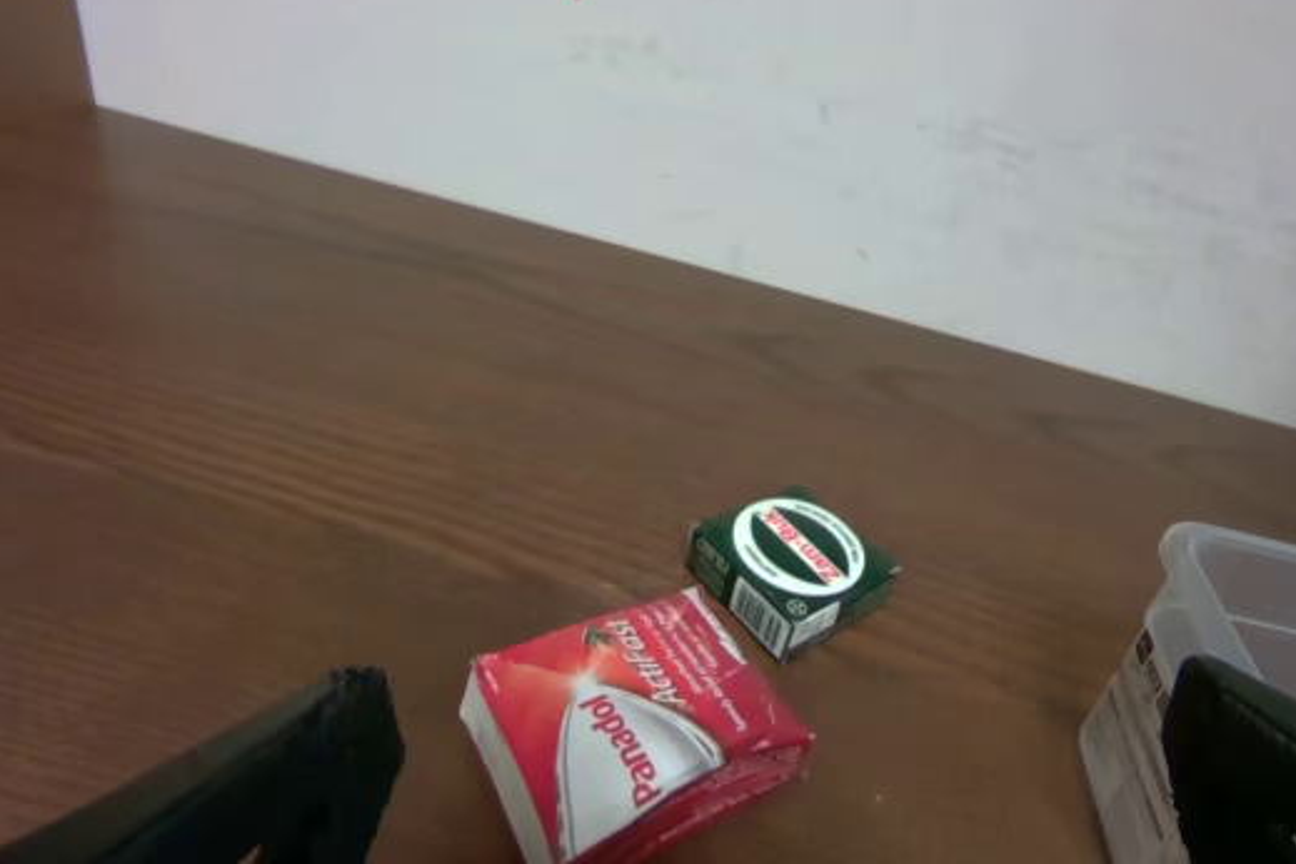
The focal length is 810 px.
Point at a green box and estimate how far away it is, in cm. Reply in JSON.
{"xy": [787, 565], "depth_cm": 32.3}
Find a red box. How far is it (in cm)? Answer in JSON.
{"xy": [638, 730], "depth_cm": 23.2}
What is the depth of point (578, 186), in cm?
58.0
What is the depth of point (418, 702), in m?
0.264
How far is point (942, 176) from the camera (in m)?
0.545
